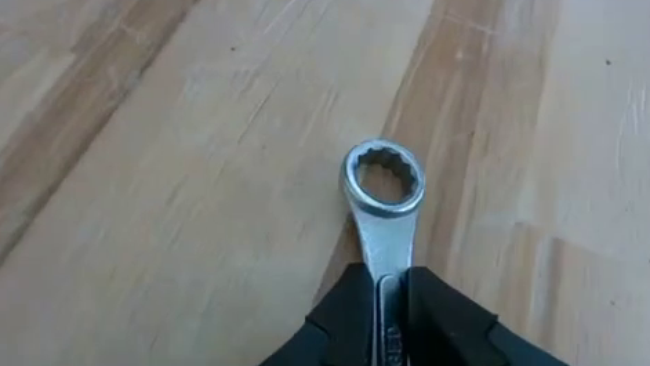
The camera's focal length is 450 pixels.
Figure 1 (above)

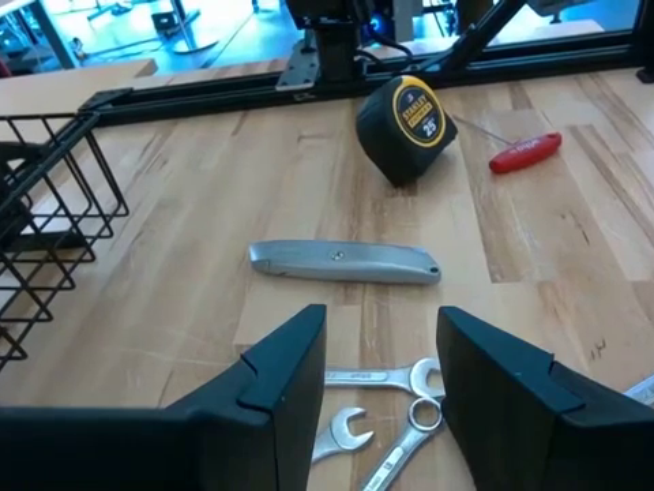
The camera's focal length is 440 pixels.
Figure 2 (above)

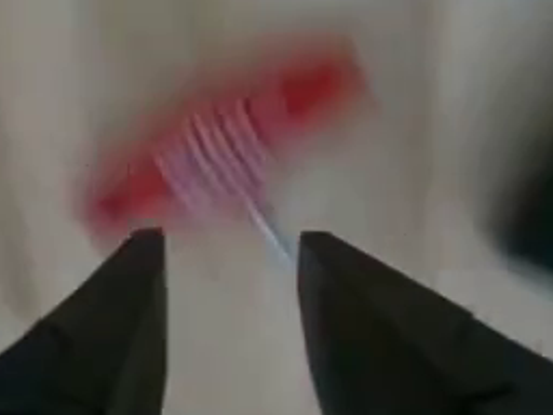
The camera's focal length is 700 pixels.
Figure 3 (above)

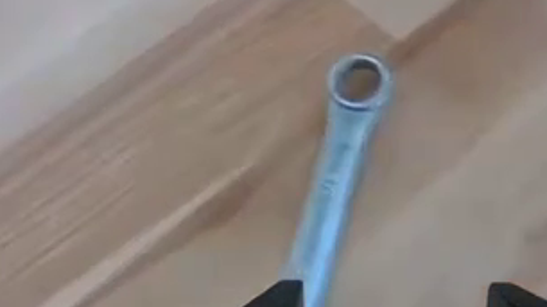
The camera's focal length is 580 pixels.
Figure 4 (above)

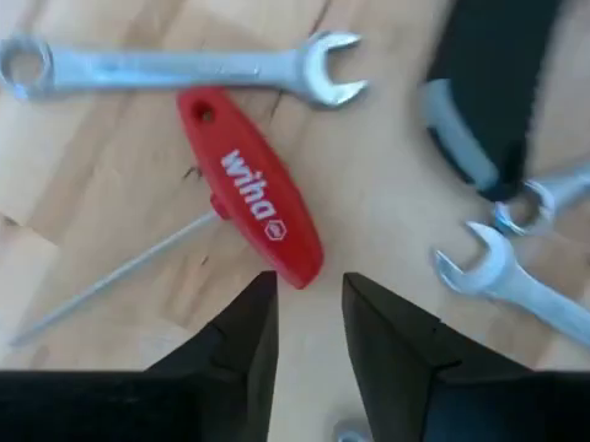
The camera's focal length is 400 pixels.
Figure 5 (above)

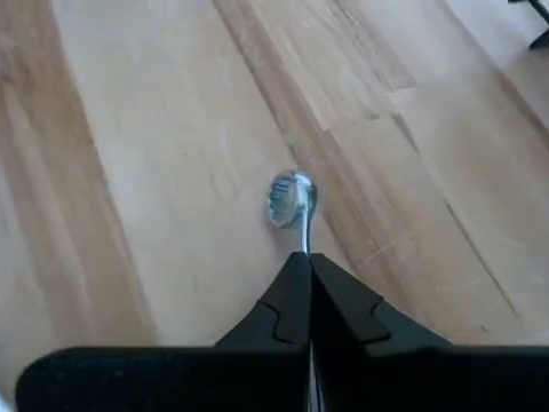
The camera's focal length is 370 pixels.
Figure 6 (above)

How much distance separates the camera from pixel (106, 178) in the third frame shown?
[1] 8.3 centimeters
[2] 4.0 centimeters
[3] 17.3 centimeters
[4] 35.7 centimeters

3

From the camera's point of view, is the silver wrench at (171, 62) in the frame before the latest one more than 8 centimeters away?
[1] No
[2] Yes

2

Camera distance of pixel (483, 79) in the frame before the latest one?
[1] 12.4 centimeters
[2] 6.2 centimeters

1

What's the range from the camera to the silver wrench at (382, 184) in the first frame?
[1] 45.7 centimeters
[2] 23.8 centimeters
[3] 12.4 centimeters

3

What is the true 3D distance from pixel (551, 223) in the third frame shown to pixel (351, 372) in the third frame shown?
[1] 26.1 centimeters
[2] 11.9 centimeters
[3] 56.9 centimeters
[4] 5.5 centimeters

2

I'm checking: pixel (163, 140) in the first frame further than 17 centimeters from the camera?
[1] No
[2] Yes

1

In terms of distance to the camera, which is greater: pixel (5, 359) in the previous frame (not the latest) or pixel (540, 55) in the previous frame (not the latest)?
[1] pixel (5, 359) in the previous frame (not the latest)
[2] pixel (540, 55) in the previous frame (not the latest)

1

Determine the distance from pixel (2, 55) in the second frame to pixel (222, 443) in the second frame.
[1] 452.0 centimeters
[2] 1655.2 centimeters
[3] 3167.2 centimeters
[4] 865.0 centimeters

1

